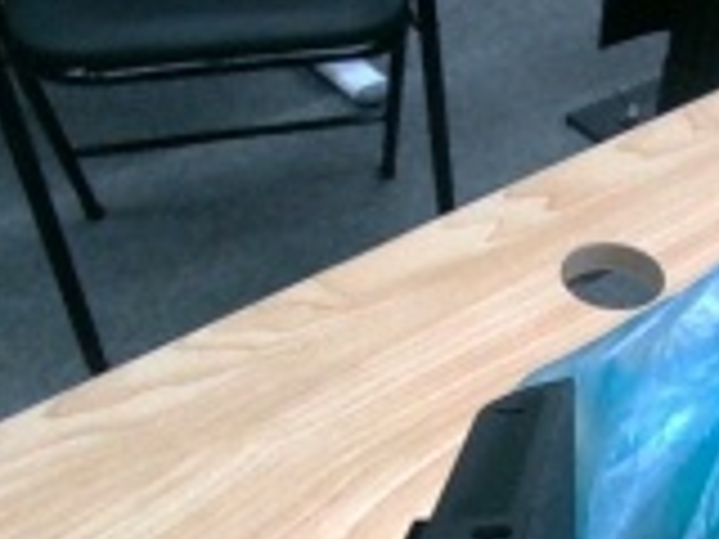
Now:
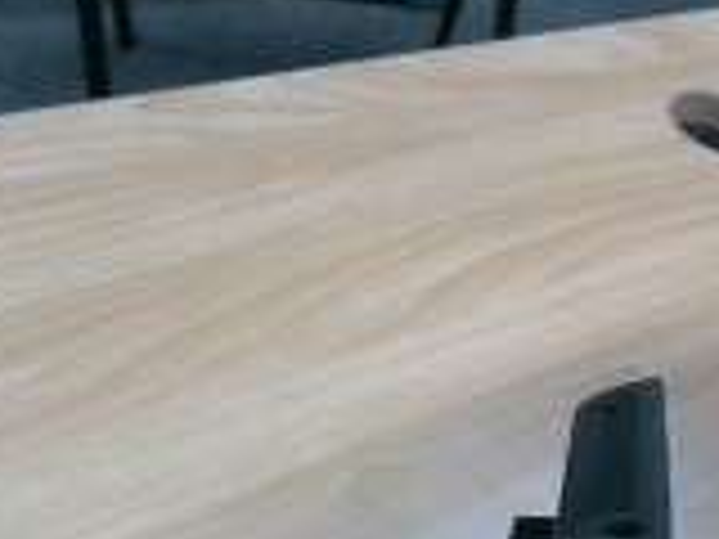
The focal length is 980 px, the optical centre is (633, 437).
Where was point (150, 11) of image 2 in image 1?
[110, 179]
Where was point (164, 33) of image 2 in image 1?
[127, 197]
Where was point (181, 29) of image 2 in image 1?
[144, 188]
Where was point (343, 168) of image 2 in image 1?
[247, 429]
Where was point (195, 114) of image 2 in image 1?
[101, 408]
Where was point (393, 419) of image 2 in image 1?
out of view
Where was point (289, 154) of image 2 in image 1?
[194, 428]
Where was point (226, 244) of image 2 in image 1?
out of view
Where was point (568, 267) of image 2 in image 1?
hidden
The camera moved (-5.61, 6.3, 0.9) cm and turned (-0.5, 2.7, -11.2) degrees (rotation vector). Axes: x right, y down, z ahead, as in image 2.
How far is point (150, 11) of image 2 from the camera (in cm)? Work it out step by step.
Same point in image 1: (110, 179)
Lens distortion: small
Without the rotation = (110, 179) rotated by (0.5, -2.7, 11.2) degrees = (111, 59)
Disparity in y = 59 - 11 = 48 px
Pixels from centre = 59 - 437 = -378 px
Depth = (focal length * move down - pixels from centre * move ahead) / disparity = (980 * 6.3 - (-378) * 0.9) / 48 = (6174 - (-340.2)) / 48 = 6514.2 / 48 = 135.7 cm
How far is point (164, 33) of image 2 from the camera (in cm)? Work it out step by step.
Same point in image 1: (127, 197)
Lens distortion: small
Without the rotation = (127, 197) rotated by (0.5, -2.7, 11.2) degrees = (125, 81)
Disparity in y = 81 - 33 = 48 px
Pixels from centre = 81 - 437 = -356 px
Depth = (focal length * move down - pixels from centre * move ahead) / disparity = (980 * 6.3 - (-356) * 0.9) / 48 = (6174 - (-320.4)) / 48 = 6494.4 / 48 = 135.3 cm
